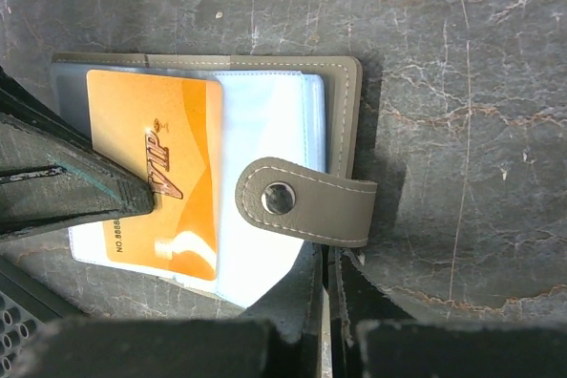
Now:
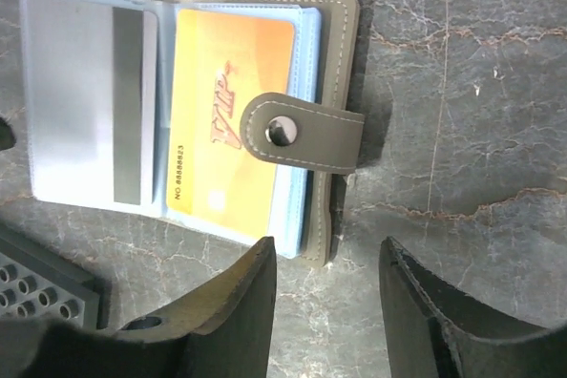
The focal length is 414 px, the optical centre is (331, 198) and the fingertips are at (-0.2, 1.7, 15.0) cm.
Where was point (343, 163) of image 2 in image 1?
[349, 236]
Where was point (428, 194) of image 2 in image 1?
[449, 281]
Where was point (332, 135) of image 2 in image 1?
[337, 206]
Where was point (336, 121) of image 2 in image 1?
[341, 191]
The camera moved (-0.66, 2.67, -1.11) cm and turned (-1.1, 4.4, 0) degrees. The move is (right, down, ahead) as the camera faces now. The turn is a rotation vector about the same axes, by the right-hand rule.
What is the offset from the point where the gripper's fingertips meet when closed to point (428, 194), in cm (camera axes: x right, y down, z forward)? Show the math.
In image 1: (449, 281)
Lens distortion: small
Corrected for the turn = (449, 281) rotated by (1.1, -4.4, 0) degrees = (415, 271)
Parallax in y = 271 - 194 = 77 px
Pixels from centre = 271 - 198 = 73 px
Depth = (focal length * move down - pixels from centre * move ahead) / parallax = (414 * 2.67 - 73 * (-1.11)) / 77 = (1105.38 - (-81.03)) / 77 = 1186.41 / 77 = 15.4 cm
Right of the camera = (x - centre x) * depth / focal length = (428 - 331) * 15.4 / 414 = 3.6 cm
Down from the camera = (y - centre y) * depth / focal length = (194 - 198) * 15.4 / 414 = -0.1 cm
From the fingertips = (right, down, depth) - fingertips = (3.6, -0.1, 15.4) - (-0.2, 1.7, 15.0) = (3.8, -1.8, 0.4) cm
Is that point where the fingertips would close? no
